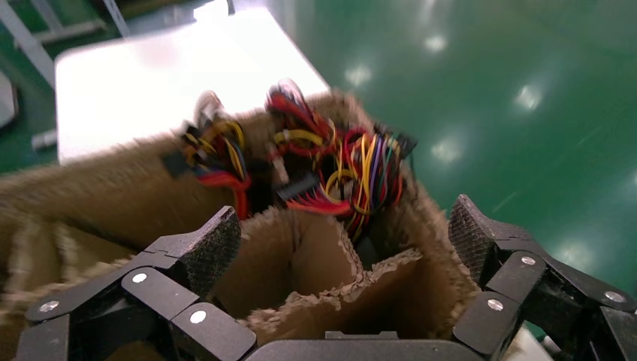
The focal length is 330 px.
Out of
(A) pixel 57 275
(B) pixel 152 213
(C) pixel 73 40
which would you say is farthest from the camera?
(C) pixel 73 40

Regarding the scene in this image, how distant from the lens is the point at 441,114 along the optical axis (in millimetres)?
1781

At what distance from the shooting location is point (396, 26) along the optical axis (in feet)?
7.58

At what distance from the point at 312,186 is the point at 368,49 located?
82.07 inches

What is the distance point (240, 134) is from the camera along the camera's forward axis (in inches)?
12.06

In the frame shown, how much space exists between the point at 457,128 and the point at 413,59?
0.63 m

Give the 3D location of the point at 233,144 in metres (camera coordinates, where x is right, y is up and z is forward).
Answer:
(-0.081, 0.037, 0.304)

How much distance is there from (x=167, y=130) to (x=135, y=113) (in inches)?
4.13

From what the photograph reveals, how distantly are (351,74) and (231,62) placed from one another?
128.3cm

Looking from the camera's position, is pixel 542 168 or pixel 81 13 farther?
pixel 81 13

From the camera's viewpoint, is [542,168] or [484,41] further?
[484,41]

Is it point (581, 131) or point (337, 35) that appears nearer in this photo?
point (581, 131)

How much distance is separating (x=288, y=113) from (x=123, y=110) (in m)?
0.62

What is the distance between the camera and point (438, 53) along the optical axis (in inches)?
83.25

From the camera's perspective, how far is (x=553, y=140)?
5.434 ft

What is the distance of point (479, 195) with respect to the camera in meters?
1.48

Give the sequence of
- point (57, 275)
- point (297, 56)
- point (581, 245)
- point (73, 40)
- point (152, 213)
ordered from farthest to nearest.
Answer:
point (73, 40), point (581, 245), point (297, 56), point (152, 213), point (57, 275)

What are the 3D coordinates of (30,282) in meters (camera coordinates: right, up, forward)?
(-0.224, -0.076, 0.250)

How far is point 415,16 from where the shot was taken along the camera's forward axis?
2388 millimetres

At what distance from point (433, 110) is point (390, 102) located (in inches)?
9.50

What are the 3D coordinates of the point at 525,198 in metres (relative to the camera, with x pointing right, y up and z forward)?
(0.919, -0.066, 1.463)

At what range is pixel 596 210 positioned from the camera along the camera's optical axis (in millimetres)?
1419

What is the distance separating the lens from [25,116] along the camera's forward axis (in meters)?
1.63
